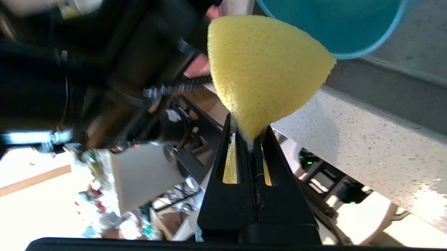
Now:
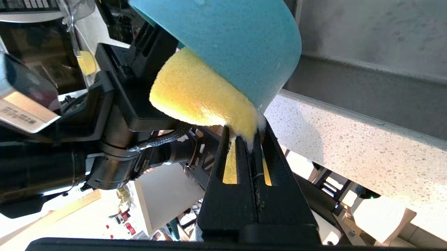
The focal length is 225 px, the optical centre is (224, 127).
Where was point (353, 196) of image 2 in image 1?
[333, 199]
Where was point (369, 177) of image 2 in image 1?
[388, 184]
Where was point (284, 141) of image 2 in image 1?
[294, 134]
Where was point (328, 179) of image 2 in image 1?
[313, 180]
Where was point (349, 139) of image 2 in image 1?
[373, 140]
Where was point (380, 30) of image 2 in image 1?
[414, 27]
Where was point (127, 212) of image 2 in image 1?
[98, 189]
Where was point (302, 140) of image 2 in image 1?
[316, 135]
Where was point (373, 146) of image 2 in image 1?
[402, 151]
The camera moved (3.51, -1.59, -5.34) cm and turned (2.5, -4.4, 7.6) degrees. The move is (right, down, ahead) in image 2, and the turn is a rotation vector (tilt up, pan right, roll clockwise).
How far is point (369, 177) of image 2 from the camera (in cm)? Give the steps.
In image 1: (388, 184)
Lens distortion: small
Corrected for the turn = (388, 184) rotated by (-2.5, 4.4, -7.6) degrees = (425, 173)
Shift in x = 425 - 369 = 56 px
Pixels from centre = 425 - 224 = 201 px
Depth = (focal length · move right - pixels from centre · move ahead) / shift = (225 · 3.51 - 201 · (-5.34)) / 56 = (789.75 - (-1073.34)) / 56 = 1863.09 / 56 = 33.3 cm
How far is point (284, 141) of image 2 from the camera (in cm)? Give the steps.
In image 1: (294, 134)
Lens distortion: small
Corrected for the turn = (294, 134) rotated by (-2.5, 4.4, -7.6) degrees = (315, 133)
Shift in x = 315 - 284 = 31 px
Pixels from centre = 315 - 224 = 91 px
Depth = (focal length · move right - pixels from centre · move ahead) / shift = (225 · 3.51 - 91 · (-5.34)) / 31 = (789.75 - (-485.94)) / 31 = 1275.69 / 31 = 41.2 cm
